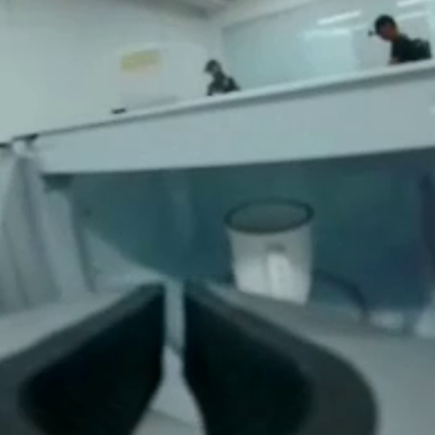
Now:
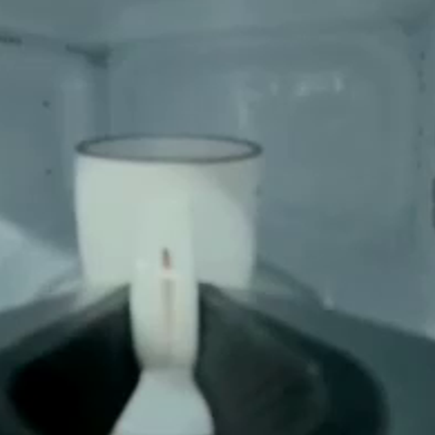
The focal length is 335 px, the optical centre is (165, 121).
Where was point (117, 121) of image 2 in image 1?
[205, 184]
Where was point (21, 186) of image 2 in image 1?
[153, 244]
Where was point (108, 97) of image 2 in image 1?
[196, 167]
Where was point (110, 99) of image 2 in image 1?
[198, 168]
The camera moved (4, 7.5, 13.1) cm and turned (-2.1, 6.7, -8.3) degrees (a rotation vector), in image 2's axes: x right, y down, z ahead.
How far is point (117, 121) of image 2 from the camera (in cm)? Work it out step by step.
Match in image 1: (205, 184)
Lens distortion: small
Without the rotation = (205, 184) rotated by (2.1, -6.7, 8.3) degrees = (157, 173)
Shift in y = 173 − 121 = 52 px
Pixels from centre = 173 − 121 = 52 px
Depth = (focal length × move down − pixels from centre × move ahead) ÷ shift = (335 × 7.5 − 52 × 13.1) ÷ 52 = (2512.5 − 681.2) ÷ 52 = 1831.3 ÷ 52 = 35.2 cm
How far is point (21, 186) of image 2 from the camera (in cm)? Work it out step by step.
Match in image 1: (153, 244)
Lens distortion: too large to triangulate
Estimated depth ≈ 26.8 cm
